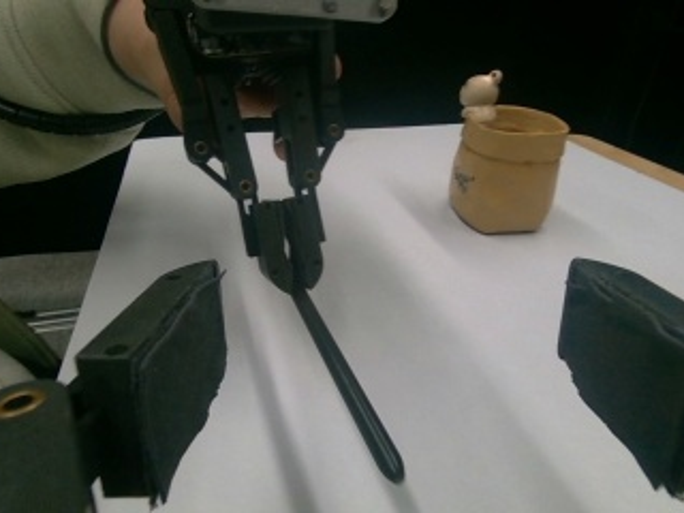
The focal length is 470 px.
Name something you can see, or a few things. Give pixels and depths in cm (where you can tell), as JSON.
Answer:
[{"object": "pen", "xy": [349, 390]}, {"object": "cup", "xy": [507, 169], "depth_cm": 31.2}]

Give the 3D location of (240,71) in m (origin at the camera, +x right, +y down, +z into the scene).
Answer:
(-0.040, -0.073, 0.184)

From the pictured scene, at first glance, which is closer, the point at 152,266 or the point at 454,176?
the point at 152,266

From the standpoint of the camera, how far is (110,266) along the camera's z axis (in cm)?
29.0

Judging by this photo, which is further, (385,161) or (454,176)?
(385,161)

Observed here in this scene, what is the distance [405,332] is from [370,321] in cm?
1.9

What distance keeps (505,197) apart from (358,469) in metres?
0.218

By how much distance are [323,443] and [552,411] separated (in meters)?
0.101

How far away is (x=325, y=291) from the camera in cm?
27.4

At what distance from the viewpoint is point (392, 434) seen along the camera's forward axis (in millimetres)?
189

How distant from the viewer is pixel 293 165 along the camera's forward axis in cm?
19.7

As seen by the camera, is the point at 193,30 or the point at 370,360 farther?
the point at 370,360

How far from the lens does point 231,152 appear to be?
0.184 meters

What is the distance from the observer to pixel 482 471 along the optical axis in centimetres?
17.6

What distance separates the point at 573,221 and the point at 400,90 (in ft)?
2.481

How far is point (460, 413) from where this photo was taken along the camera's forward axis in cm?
19.9

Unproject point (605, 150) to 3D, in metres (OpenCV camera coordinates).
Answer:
(0.339, -0.136, 0.587)

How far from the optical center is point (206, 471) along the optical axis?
0.572 ft
